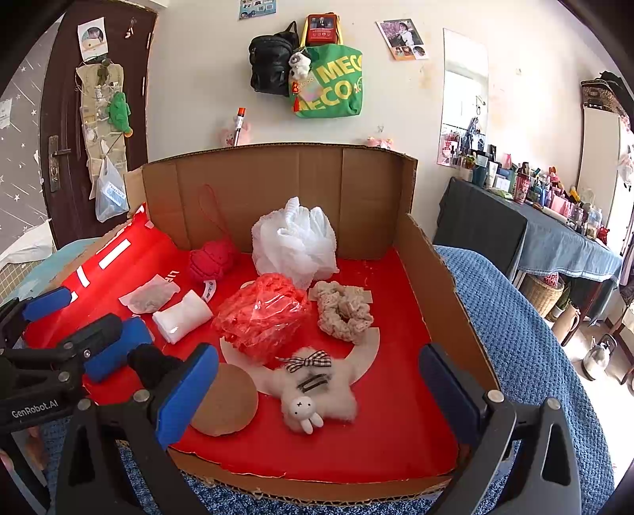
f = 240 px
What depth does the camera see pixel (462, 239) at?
1.003 meters
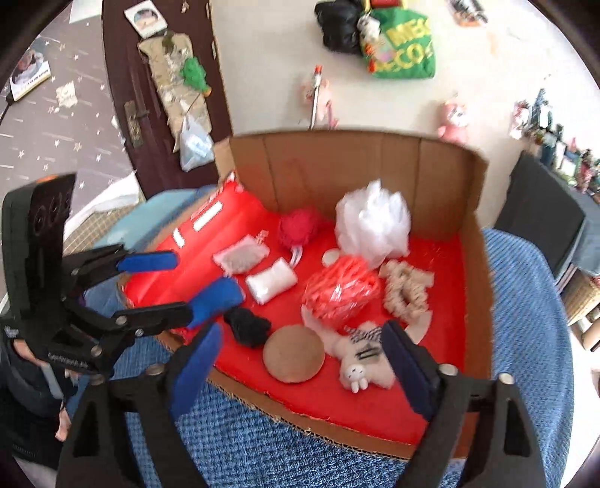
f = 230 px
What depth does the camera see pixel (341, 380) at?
0.167 meters
